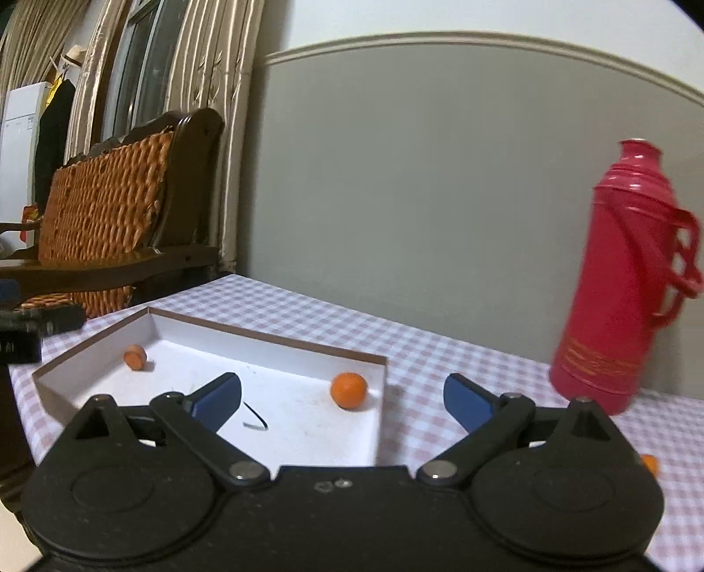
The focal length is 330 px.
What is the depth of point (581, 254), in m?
0.430
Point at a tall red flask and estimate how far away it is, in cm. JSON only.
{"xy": [580, 370], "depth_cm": 34.6}
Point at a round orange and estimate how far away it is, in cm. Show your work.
Pixel: (348, 388)
Opposite edges: (330, 390), (367, 390)
Apparent span = 367 - 330 = 37 px
True span ~ 3.7 cm
Depth = focal length * true span / apparent span = 330 * 3.7 / 37 = 33.0 cm
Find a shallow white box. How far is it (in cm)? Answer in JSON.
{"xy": [284, 374], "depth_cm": 37.5}
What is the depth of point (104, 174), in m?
0.819
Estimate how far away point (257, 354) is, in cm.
38.1
